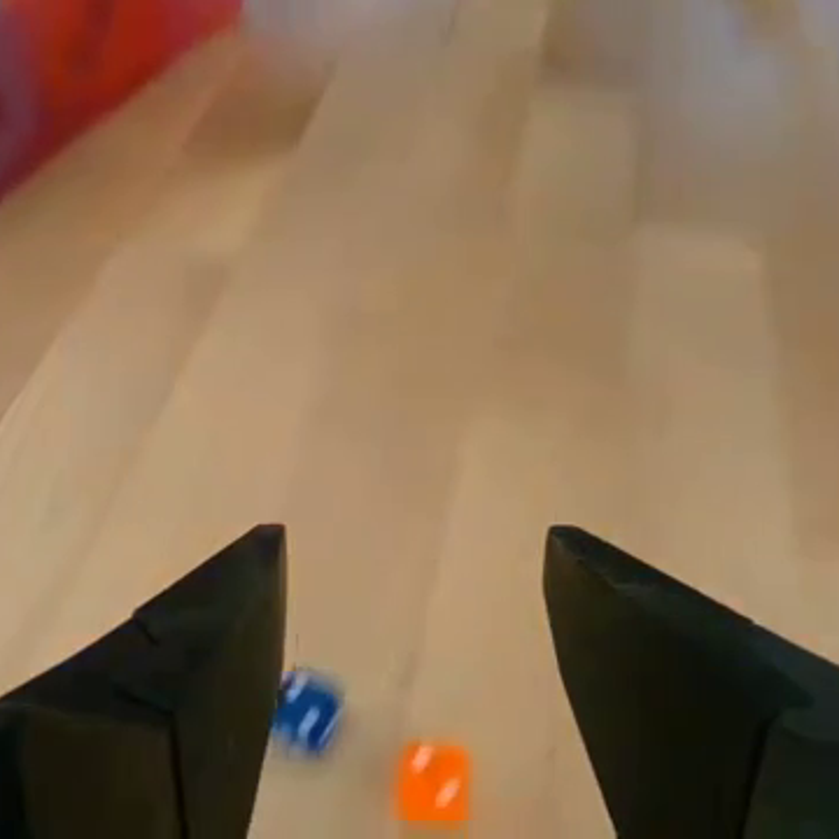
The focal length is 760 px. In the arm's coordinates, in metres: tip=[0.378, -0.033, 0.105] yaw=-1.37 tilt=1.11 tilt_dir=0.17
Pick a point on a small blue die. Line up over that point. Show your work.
Small blue die: at (311, 700)
Going straight down, the gripper lands at: (356, 791)
Gap right in the picture ≈ -0.011 m
Gap up in the picture ≈ 0.020 m
Picture right, in the arm's axes = (cos(yaw), sin(yaw)) = (cos(-1.37), sin(-1.37)) = (0.199, -0.980)
Picture up, in the arm's axes = (-sin(yaw), cos(yaw)) = (0.980, 0.199)
Move = gap right × picture right + gap up × picture up = -0.011 × (0.199, -0.980) + 0.020 × (0.980, 0.199) = (0.017, 0.015) m
Target = tip + move = (0.378, -0.033) + (0.017, 0.015) = (0.395, -0.018) m
Distance to move = √(0.017² + 0.015²) = 0.023 m
Already lined up (within 0.02 m)? 0.023 ≥ 0.02, so no
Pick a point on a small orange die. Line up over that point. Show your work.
Small orange die: at (434, 760)
Going straight down, the gripper lands at: (356, 791)
Gap right in the picture ≈ 0.019 m
Gap up in the picture ≈ 0.007 m
Picture right, in the arm's axes = (cos(yaw), sin(yaw)) = (cos(-1.37), sin(-1.37)) = (0.199, -0.980)
Picture up, in the arm's axes = (-sin(yaw), cos(yaw)) = (0.980, 0.199)
Move = gap right × picture right + gap up × picture up = 0.019 × (0.199, -0.980) + 0.007 × (0.980, 0.199) = (0.011, -0.017) m
Target = tip + move = (0.378, -0.033) + (0.011, -0.017) = (0.389, -0.050) m
Distance to move = √(0.011² + (-0.017)²) = 0.02025 m
Already lined up (within 0.02 m)? 0.02025 ≥ 0.02, so no
